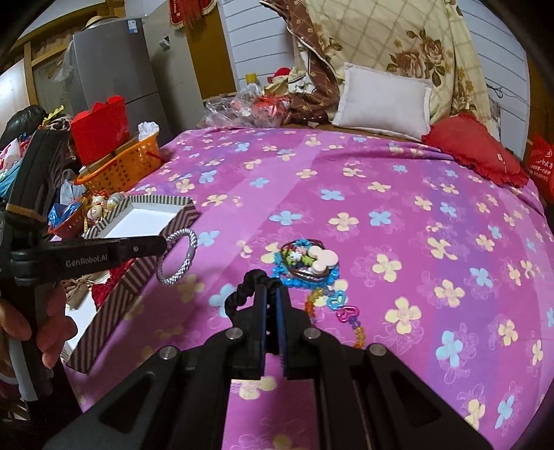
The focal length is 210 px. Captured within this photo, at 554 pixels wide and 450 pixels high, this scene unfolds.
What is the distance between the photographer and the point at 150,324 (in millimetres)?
212

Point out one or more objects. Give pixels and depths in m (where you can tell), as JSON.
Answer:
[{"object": "pink floral bedspread", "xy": [380, 194], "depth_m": 0.323}, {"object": "black scrunchie", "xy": [239, 294]}]

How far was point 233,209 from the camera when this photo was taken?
1.160ft

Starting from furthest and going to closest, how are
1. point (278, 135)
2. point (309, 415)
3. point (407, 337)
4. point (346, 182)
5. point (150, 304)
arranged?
point (278, 135) > point (346, 182) > point (150, 304) > point (407, 337) > point (309, 415)

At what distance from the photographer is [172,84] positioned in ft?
4.239

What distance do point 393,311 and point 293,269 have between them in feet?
0.386

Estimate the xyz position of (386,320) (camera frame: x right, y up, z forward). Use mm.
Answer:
(118, -83, 174)

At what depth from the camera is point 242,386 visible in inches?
6.05

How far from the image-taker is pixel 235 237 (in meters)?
0.301

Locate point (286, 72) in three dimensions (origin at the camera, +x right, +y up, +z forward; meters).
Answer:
(0.102, 0.855, 0.856)

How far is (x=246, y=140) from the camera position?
0.646 metres

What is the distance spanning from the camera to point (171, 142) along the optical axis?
2.449 feet

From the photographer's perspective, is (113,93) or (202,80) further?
(202,80)

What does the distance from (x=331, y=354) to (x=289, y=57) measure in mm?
1263

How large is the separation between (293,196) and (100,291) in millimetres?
350

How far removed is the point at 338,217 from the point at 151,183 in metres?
0.513

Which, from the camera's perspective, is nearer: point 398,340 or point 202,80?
point 398,340

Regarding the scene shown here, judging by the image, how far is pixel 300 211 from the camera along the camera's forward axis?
0.321 metres
